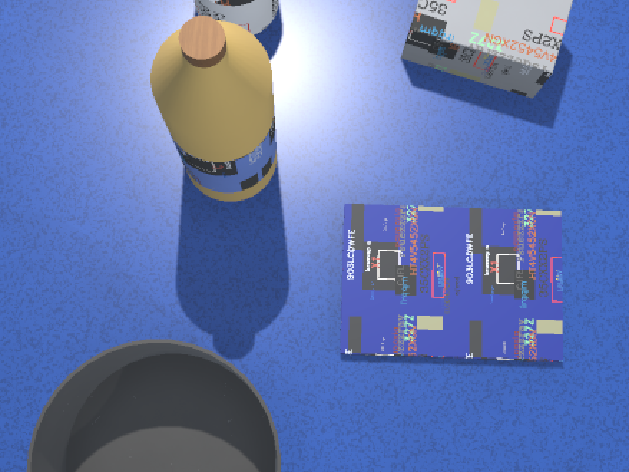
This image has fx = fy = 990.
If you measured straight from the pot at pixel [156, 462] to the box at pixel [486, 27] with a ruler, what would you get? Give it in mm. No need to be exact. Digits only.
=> 490
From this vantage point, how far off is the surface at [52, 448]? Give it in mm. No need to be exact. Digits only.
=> 843
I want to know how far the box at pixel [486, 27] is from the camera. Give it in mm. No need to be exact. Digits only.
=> 893
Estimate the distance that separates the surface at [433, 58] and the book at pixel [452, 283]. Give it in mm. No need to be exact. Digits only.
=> 214
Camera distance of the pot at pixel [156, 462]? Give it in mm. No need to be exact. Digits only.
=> 893
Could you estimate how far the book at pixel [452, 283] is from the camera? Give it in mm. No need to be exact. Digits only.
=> 918
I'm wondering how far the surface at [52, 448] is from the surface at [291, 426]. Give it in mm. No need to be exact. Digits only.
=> 211
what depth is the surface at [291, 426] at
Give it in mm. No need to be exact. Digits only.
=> 905
